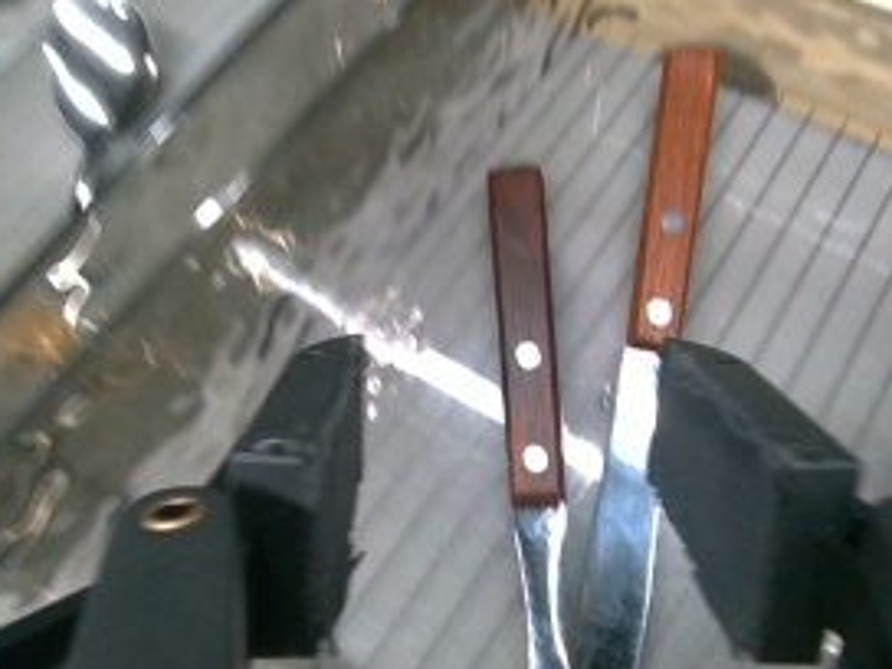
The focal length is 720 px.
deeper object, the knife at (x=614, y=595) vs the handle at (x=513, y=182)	handle
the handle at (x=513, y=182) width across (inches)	0.6
